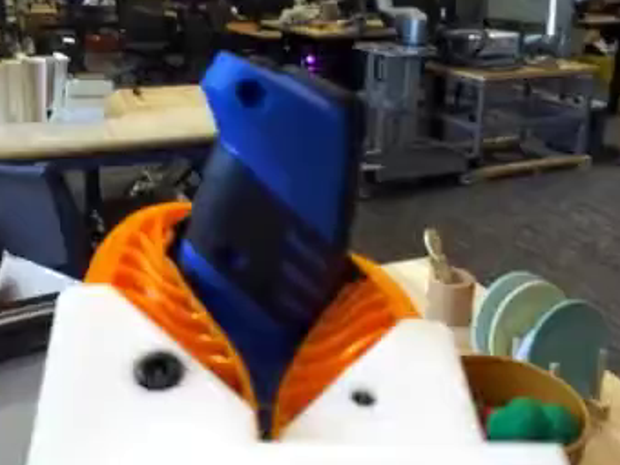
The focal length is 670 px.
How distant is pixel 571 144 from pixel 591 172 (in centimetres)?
22.0

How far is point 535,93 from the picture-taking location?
179.13 inches

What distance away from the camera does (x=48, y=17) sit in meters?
4.25

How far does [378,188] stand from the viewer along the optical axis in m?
4.02

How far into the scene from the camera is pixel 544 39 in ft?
14.00

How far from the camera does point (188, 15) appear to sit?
162.05 inches

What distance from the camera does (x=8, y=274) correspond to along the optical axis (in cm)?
108.6

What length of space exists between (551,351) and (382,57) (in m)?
3.31

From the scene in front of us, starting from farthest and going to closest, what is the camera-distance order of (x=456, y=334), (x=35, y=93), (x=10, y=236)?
(x=35, y=93) > (x=10, y=236) > (x=456, y=334)

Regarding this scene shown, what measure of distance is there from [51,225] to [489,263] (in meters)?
2.38

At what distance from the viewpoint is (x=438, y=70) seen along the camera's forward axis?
3.91m

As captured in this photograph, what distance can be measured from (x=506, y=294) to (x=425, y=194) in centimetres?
329.9

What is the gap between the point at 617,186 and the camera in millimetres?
4289

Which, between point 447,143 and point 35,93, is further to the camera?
point 447,143

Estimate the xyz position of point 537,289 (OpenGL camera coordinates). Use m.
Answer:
(0.243, -0.060, -0.747)

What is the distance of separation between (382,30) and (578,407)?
12.127 ft

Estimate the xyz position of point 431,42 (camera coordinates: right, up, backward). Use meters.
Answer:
(0.728, 1.152, -4.050)

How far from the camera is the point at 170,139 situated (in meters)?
1.77

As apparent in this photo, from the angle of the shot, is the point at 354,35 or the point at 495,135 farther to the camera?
the point at 495,135

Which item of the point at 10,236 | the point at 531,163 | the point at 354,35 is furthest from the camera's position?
the point at 531,163

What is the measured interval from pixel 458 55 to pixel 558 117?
87.1cm

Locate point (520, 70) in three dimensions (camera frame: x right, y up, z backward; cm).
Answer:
(121.6, 94.8, -393.7)
